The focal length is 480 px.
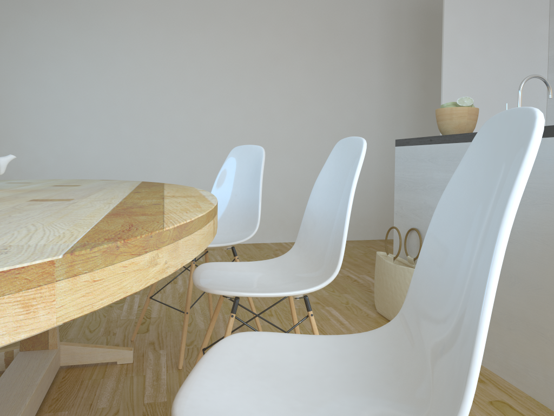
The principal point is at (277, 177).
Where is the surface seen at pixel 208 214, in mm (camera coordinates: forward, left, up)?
(895, 128, -69)

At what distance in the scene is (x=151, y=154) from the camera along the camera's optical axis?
14.9 feet

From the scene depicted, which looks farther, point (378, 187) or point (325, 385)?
point (378, 187)

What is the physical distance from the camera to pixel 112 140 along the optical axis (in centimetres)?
446

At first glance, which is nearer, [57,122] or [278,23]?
[57,122]

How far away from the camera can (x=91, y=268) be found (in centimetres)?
50

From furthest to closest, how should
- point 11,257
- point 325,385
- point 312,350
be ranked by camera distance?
point 312,350, point 325,385, point 11,257

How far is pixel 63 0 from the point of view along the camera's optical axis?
4319mm

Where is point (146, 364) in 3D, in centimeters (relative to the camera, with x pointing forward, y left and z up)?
(192, 52, -75)

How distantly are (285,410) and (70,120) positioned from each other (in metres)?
4.21

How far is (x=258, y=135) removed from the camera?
15.7 ft

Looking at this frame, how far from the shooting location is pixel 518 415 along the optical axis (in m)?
1.57

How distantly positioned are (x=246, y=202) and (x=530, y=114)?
1.72 meters

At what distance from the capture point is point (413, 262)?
2441mm

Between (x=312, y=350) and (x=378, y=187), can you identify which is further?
(x=378, y=187)

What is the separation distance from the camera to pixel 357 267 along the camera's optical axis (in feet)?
12.2

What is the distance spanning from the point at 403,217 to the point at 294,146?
93.9 inches

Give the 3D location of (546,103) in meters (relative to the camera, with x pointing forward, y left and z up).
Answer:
(3.94, -2.22, 0.61)

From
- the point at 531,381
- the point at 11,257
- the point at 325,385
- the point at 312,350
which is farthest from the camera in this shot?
the point at 531,381

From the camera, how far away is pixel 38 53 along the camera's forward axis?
14.1 feet

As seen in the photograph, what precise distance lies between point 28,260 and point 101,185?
4.48 ft

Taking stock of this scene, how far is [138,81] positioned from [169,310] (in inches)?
102

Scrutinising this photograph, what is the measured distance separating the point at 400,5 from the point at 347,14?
1.99ft
